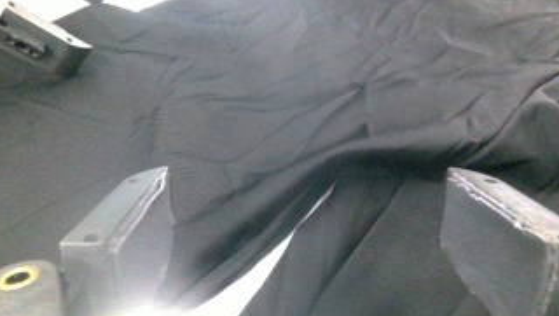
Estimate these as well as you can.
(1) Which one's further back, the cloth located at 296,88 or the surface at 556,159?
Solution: The cloth located at 296,88
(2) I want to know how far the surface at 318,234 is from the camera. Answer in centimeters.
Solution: 14.9 cm
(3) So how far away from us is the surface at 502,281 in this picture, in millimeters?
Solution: 76 mm
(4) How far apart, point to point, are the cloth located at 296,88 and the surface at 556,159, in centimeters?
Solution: 12.0 cm
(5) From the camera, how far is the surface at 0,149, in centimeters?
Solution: 17.9 cm
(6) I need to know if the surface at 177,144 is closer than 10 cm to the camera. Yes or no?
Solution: No
